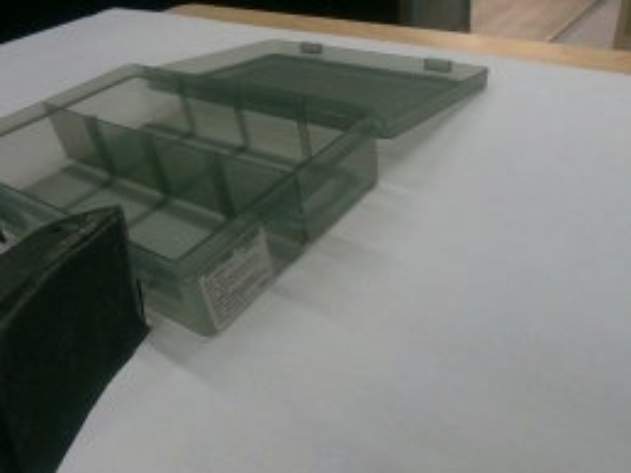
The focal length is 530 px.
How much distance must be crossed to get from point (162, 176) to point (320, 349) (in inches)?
5.63

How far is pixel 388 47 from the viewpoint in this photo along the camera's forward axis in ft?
1.484

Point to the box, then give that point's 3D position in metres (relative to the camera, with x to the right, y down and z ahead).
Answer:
[162, 181], at (-0.081, -0.029, 0.291)

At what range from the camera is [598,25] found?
193.8cm

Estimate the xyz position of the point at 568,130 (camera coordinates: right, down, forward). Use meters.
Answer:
(0.147, -0.061, 0.294)

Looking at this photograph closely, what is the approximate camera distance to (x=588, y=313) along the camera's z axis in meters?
0.187

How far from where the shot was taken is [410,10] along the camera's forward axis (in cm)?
154.3

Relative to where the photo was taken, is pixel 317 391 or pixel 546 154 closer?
pixel 317 391

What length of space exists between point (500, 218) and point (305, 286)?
0.316ft

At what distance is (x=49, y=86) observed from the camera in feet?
1.574

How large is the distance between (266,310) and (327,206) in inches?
2.26

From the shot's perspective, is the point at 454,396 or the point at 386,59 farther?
the point at 386,59

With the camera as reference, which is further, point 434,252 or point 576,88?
point 576,88

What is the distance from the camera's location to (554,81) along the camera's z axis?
349mm

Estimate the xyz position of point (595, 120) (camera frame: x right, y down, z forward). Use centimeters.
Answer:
(16.6, -6.8, 29.9)

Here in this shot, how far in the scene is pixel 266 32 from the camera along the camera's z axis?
0.534m

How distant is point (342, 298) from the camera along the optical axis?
0.215m

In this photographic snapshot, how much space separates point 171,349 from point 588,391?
0.489ft
